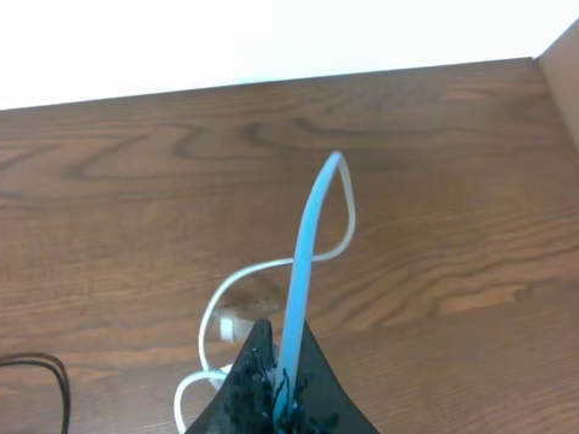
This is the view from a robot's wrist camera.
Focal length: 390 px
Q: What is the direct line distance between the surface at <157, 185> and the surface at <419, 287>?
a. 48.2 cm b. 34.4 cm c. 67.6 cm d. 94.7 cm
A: b
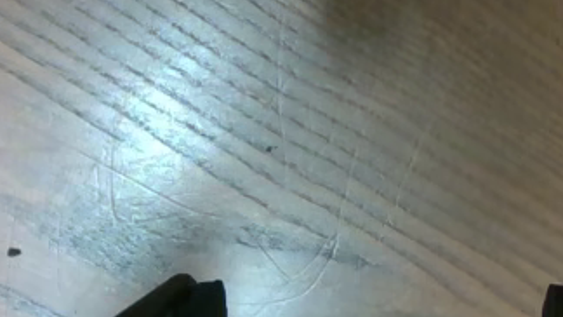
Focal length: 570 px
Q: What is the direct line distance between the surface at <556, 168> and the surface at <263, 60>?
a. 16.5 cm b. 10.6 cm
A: b
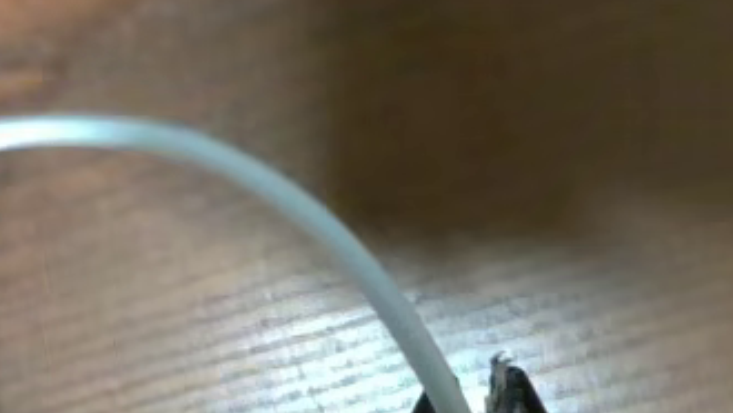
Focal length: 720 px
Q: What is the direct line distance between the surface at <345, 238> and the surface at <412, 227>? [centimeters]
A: 1.2 cm.
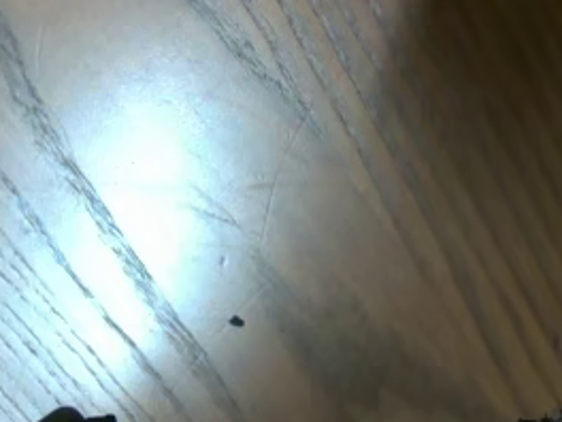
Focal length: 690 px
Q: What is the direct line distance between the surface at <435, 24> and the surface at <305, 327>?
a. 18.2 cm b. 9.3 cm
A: b
